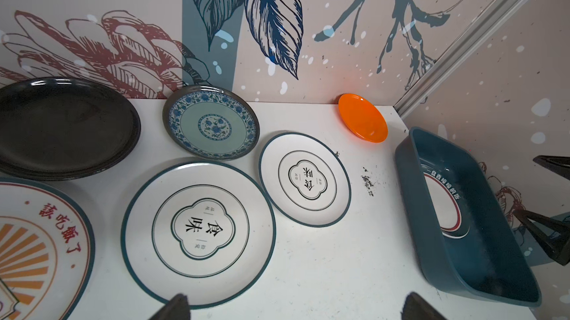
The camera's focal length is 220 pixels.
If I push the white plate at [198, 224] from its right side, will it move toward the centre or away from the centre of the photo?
away from the centre
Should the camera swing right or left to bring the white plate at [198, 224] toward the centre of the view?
left
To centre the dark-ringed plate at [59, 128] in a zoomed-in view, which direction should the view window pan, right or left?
left
